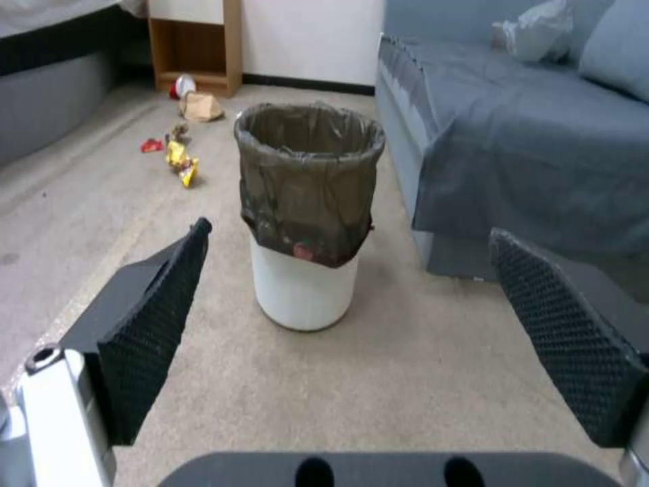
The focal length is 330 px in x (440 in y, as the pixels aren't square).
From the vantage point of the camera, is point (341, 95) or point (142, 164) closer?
point (142, 164)

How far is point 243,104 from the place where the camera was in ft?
5.312

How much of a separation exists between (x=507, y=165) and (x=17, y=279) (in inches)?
36.05

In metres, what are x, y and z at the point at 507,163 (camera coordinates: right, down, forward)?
(0.329, -0.109, 0.590)

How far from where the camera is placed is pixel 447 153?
0.589m

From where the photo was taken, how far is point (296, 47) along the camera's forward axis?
6.019ft

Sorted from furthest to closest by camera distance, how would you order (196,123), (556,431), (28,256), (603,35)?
(196,123) > (603,35) > (28,256) > (556,431)

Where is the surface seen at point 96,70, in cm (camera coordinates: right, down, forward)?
(-98.5, -56.0, 140.2)

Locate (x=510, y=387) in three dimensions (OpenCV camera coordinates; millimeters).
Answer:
(295, 172, 519)

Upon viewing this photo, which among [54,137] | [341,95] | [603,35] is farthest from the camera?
[341,95]

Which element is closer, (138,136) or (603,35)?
(603,35)

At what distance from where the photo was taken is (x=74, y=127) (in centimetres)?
121.4

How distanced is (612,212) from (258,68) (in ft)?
5.666

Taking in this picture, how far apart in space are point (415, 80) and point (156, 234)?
696 millimetres

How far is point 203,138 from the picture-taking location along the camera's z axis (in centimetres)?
124.2

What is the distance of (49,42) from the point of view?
1078 millimetres

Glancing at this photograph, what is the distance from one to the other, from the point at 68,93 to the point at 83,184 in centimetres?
46.4

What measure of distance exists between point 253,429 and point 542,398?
0.440 m

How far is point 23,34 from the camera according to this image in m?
0.988

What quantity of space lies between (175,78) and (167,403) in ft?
5.010

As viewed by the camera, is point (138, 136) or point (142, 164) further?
point (138, 136)

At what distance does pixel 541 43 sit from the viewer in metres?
1.048

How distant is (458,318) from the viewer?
64.0 centimetres
